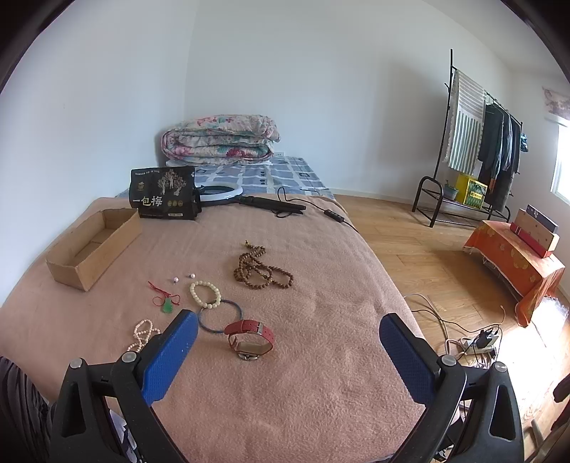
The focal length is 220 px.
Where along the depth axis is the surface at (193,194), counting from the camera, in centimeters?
~55.9 cm
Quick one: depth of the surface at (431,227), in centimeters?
~155.4 cm
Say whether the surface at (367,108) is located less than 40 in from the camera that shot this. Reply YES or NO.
NO
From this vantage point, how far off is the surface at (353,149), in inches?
~67.9 in
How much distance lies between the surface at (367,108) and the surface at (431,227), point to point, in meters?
~1.158 m
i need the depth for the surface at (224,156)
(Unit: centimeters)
~123.2 cm
